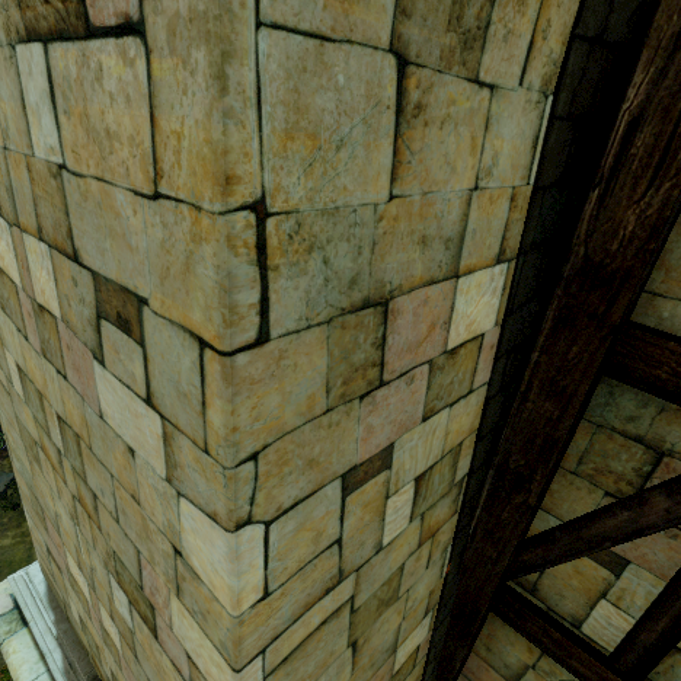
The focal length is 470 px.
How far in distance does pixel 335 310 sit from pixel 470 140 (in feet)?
2.80

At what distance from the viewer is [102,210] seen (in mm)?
1560

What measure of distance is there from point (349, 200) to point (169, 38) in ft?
1.96

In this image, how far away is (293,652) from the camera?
2124 mm

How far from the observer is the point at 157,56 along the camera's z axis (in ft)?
3.74

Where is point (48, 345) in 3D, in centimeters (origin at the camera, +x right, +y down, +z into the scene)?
(-159, 3, 246)

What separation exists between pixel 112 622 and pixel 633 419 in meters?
3.87

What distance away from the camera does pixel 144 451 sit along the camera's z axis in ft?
6.15

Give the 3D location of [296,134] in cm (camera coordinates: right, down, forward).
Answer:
(-11, -51, 122)

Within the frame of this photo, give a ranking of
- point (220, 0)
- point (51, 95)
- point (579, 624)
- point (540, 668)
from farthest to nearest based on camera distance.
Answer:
point (540, 668)
point (579, 624)
point (51, 95)
point (220, 0)

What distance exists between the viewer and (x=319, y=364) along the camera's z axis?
158cm

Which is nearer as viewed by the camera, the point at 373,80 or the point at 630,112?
the point at 373,80

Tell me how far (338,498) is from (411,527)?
0.96 m

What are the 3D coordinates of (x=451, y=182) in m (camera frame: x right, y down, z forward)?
(0.41, -0.58, 1.83)

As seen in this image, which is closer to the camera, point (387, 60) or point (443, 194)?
point (387, 60)

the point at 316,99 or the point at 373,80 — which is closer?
the point at 316,99

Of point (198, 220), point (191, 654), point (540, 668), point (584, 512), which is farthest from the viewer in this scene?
point (540, 668)

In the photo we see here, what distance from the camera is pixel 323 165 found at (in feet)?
4.34

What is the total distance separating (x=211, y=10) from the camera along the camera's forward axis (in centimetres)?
98

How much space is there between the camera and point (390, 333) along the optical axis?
1849mm

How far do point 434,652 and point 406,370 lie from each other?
349cm

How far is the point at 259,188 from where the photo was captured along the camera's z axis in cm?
119

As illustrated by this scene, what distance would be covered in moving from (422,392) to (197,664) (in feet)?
5.74
